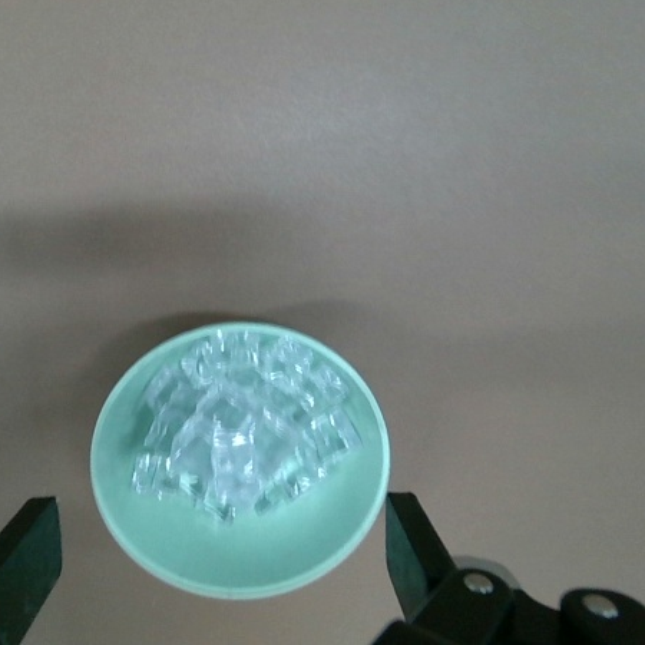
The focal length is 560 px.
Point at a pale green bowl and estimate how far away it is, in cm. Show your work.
Location: (267, 555)
Opposite edges: (91, 460), (389, 460)
Apparent span = 389 - 91 = 298 px
True span ≈ 13.3 cm
Distance = focal length · true span / apparent span = 560 · 13.3 / 298 = 25.0 cm
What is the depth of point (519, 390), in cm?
30.1
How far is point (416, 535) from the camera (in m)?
0.123
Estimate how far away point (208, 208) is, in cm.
27.6
